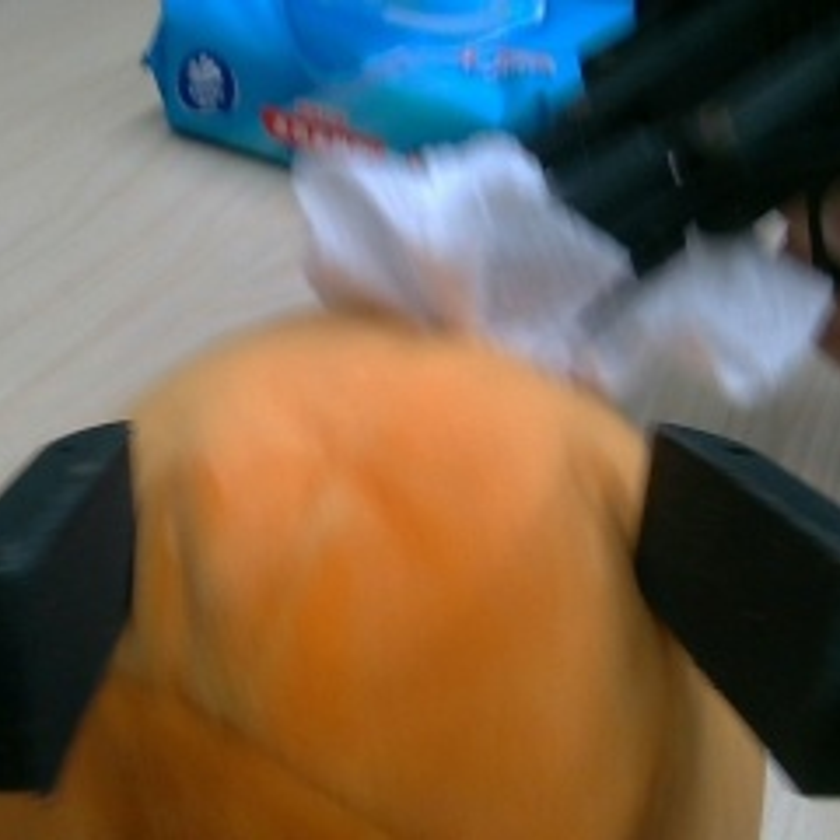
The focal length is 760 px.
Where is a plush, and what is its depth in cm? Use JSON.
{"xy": [400, 673], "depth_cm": 9.9}
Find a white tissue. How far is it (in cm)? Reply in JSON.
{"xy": [453, 246], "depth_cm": 11.6}
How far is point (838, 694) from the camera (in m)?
0.066
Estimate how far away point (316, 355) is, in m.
0.121
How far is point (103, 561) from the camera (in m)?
0.081
